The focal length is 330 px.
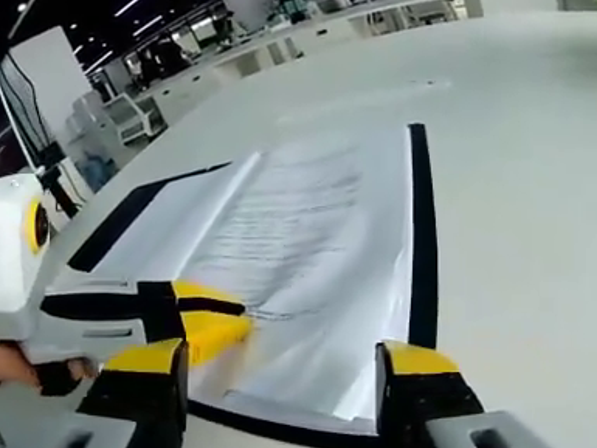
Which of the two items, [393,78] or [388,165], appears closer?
[388,165]

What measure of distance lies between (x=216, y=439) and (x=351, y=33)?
2430 millimetres

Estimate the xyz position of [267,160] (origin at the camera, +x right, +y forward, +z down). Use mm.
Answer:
(-36, 377, -74)

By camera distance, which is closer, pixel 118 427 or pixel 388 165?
pixel 118 427

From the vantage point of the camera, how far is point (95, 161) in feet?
11.127

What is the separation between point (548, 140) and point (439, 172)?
0.396 feet

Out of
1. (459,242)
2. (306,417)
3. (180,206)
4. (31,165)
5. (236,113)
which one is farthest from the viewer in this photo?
(236,113)

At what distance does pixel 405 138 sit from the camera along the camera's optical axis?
316 mm

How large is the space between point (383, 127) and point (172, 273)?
0.909 ft

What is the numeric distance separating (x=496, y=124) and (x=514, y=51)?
0.307 metres

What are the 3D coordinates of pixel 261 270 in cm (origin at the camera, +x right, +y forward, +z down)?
(-2.6, 23.2, 3.3)

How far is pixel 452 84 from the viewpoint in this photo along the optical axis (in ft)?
1.306

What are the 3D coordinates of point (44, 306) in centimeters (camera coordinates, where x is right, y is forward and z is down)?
(-13.5, 13.3, 4.7)

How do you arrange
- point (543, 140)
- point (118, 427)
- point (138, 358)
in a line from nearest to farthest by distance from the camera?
1. point (118, 427)
2. point (138, 358)
3. point (543, 140)

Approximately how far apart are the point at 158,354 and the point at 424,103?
1.330 feet

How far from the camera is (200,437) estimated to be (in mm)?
150

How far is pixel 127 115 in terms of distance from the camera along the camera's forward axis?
2.880m

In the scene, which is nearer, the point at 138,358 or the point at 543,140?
the point at 138,358

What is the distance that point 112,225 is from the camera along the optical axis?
1.475 feet

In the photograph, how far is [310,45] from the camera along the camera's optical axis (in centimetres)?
214.7

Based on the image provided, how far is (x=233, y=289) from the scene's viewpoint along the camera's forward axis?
22.7 centimetres

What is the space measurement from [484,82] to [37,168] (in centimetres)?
78.1

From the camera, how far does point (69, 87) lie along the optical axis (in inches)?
132.54
